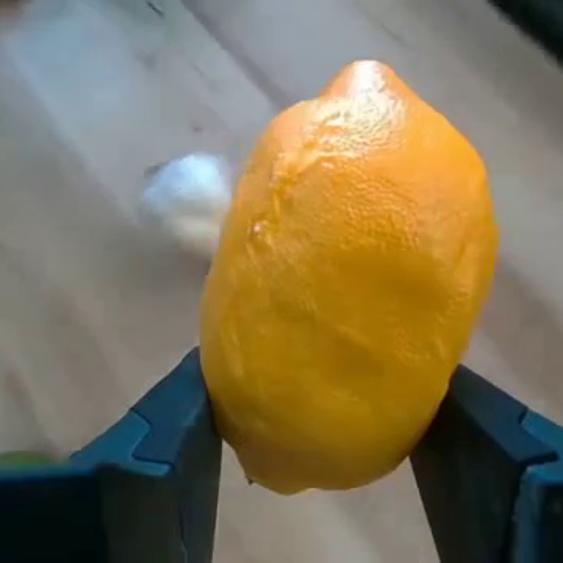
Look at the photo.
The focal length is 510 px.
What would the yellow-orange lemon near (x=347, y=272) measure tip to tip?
0.071 metres.
